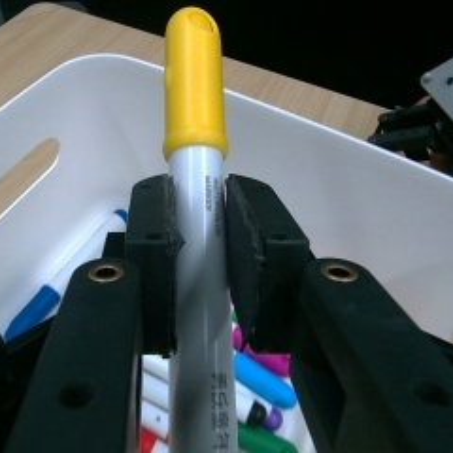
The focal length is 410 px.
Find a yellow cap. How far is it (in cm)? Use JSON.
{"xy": [195, 72], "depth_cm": 12.8}
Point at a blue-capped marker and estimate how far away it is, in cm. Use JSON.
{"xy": [263, 382], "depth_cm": 25.9}
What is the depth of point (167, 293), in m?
0.09
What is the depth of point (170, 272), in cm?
8.4
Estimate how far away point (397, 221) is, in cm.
22.2
